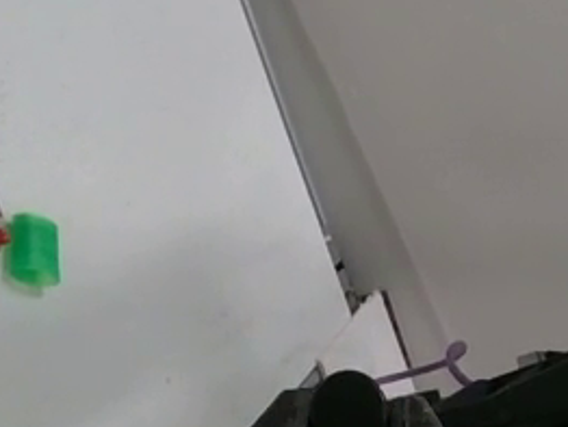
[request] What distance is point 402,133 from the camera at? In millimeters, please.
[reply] 849 mm
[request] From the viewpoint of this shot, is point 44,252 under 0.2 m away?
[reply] nope
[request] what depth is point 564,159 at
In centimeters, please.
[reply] 81.2 cm
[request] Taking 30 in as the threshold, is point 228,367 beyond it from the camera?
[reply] nope
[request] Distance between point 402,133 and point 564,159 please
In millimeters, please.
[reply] 161 mm
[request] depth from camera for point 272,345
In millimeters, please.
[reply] 652 mm
